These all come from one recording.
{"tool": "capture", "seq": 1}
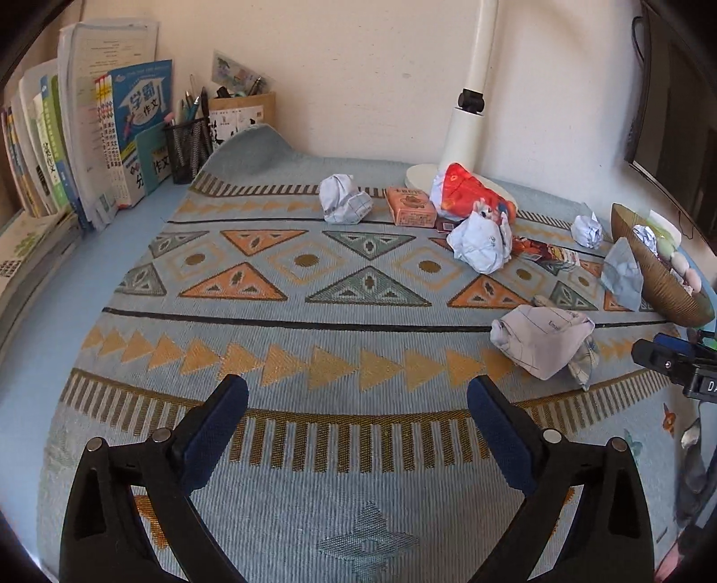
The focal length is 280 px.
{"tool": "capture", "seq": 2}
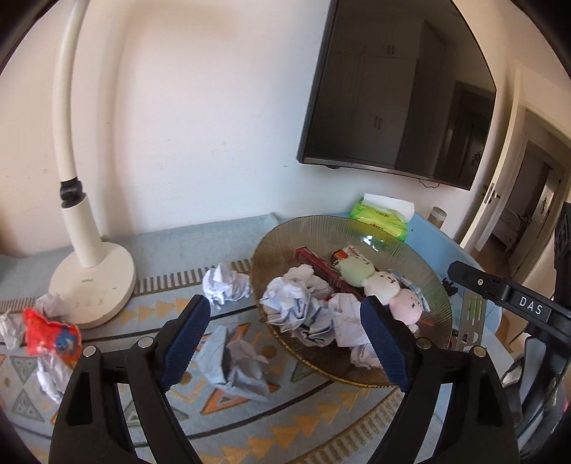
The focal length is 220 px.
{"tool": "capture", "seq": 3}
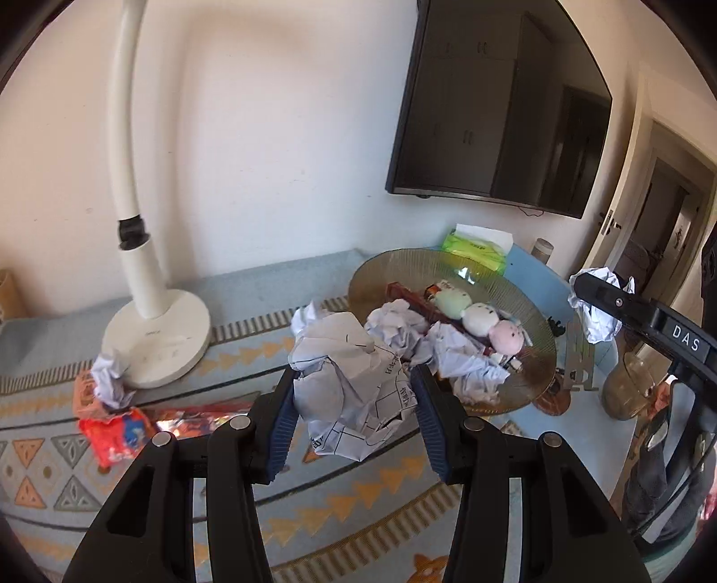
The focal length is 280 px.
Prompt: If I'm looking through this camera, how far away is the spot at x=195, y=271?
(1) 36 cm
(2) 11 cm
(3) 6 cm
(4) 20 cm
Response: (1)

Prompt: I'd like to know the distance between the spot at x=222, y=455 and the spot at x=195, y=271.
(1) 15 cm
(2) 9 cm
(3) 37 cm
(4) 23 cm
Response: (3)

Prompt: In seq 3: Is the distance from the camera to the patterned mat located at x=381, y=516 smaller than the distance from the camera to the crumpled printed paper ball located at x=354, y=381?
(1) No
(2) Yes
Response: (1)

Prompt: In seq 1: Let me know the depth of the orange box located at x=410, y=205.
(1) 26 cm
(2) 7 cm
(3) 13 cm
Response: (1)

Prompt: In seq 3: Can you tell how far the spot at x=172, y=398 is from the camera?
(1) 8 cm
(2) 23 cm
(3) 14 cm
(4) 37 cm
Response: (2)

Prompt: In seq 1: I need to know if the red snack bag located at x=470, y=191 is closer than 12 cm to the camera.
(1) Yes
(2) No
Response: (2)

